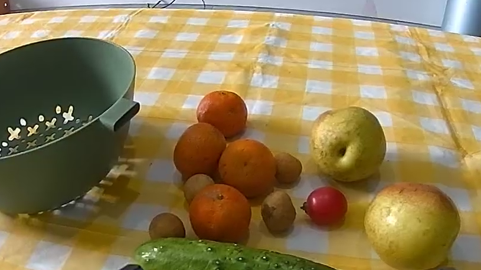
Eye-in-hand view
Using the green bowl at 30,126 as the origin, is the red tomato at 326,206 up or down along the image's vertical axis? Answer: down
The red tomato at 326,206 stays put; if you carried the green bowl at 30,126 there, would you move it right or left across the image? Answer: right
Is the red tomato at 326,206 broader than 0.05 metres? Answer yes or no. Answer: No.
